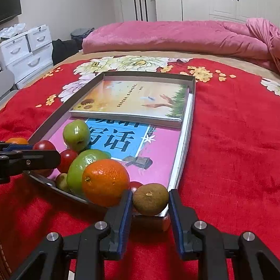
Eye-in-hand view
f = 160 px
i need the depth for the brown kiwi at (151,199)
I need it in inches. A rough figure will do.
4 inches
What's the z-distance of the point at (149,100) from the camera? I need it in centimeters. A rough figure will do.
29 centimeters
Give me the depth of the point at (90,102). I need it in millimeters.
304 millimeters
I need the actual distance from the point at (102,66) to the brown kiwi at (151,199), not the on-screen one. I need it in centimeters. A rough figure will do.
47 centimeters
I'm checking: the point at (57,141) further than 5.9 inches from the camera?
Yes
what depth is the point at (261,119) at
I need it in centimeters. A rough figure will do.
22 centimeters
